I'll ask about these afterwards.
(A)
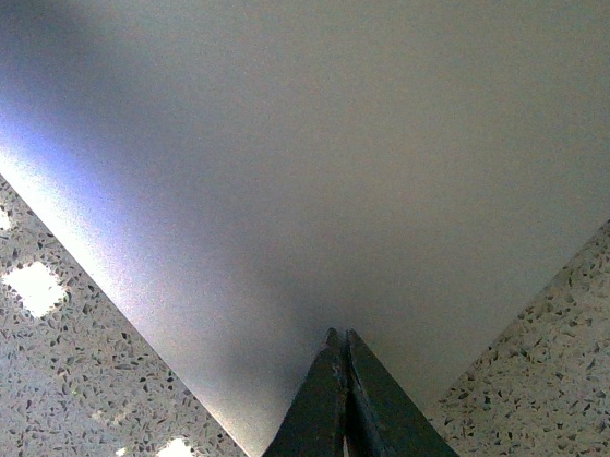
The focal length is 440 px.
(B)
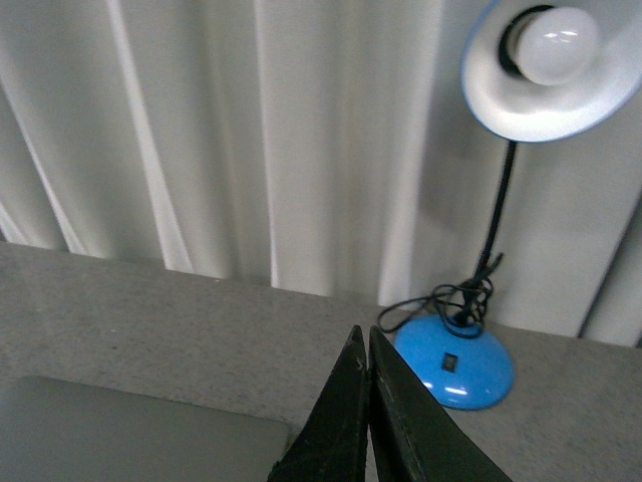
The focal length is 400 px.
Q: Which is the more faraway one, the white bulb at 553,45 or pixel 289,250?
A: pixel 289,250
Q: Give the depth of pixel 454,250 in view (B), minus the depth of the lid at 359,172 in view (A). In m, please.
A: 0.409 metres
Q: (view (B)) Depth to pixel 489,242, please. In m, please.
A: about 0.432 metres
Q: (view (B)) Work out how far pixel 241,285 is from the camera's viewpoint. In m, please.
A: about 0.598 metres
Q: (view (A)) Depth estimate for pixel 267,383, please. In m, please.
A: about 0.121 metres
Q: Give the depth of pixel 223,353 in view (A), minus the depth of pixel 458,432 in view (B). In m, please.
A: 0.058 metres
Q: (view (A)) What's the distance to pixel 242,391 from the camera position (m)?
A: about 0.124 metres
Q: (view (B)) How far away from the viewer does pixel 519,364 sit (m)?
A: about 0.484 metres
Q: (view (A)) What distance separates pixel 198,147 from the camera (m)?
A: about 0.118 metres
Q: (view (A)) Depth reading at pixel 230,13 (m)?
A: about 0.121 metres
